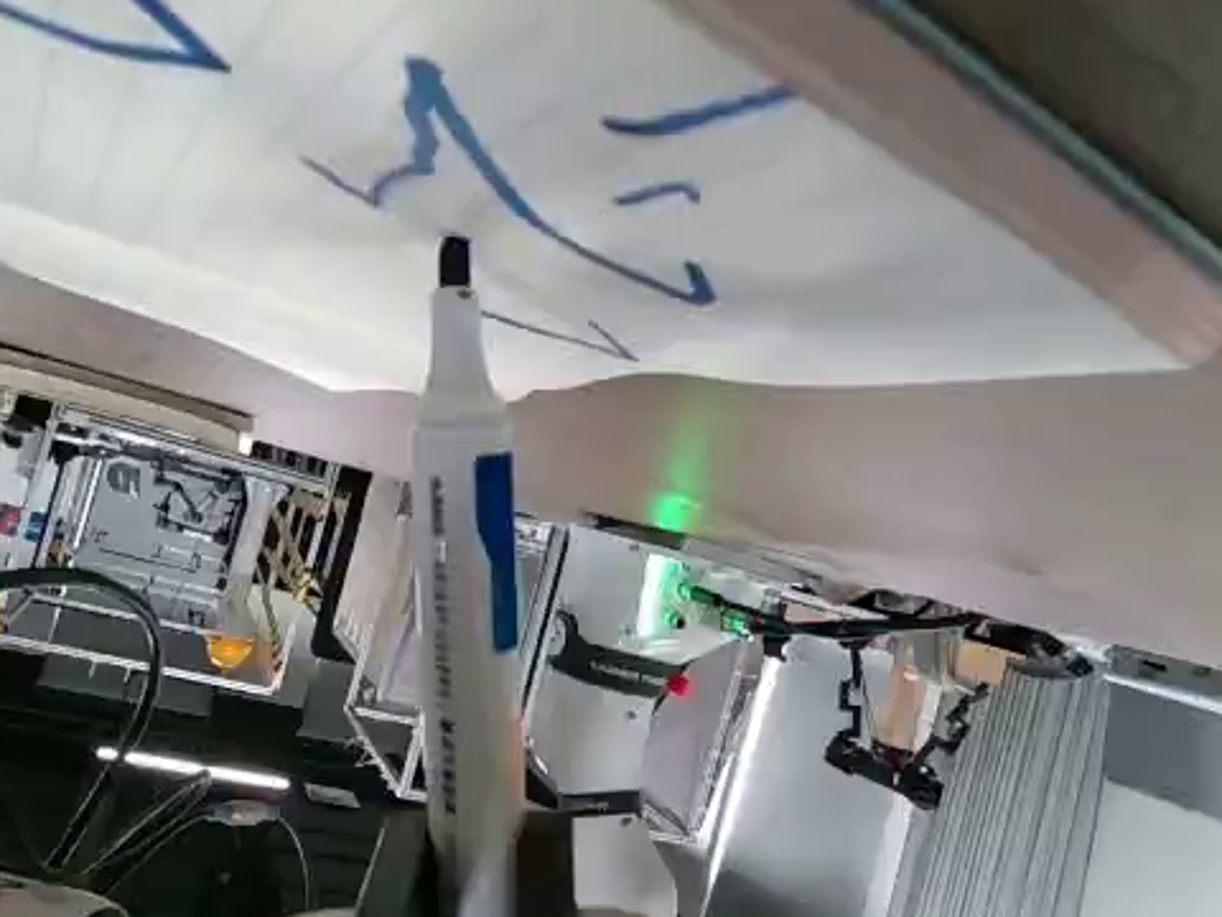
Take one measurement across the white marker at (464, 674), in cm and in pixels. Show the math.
Physical span ~ 1.2 cm
Endpoints: (424, 676), (513, 673)
Span in pixels = sqrt((513 - 424)**2 + (676 - 673)**2) = 89 px
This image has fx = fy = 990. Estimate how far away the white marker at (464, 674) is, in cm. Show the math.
Depth = focal length * physical span / span in pixels = 990 * 1.2 / 89 = 13.3 cm
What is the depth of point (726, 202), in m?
0.092
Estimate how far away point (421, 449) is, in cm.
12.7
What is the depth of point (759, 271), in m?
0.108
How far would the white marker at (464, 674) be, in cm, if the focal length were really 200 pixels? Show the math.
Depth = focal length * physical span / span in pixels = 200 * 1.2 / 89 = 2.7 cm
